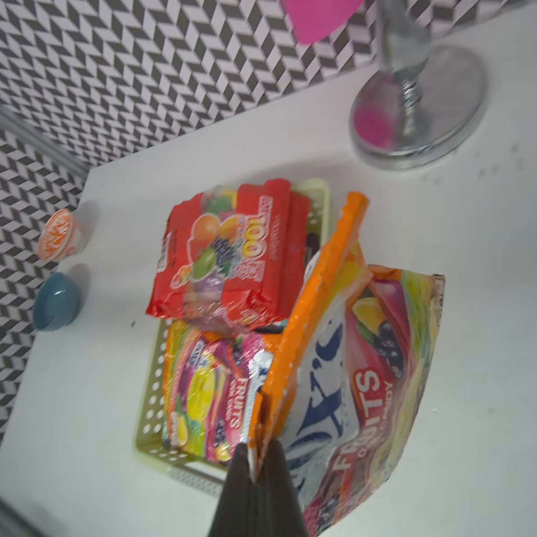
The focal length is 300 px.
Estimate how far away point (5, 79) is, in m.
0.585
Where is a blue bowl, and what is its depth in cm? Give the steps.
Pixel: (53, 312)
Edges: (56, 272), (56, 329)
Apparent span = 329 − 272 = 57 px
True span ≈ 11.2 cm
Distance from the camera = focal length × true span / apparent span = 300 × 11.2 / 57 = 58.9 cm
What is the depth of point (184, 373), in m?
0.348
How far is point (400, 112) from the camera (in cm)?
36.0
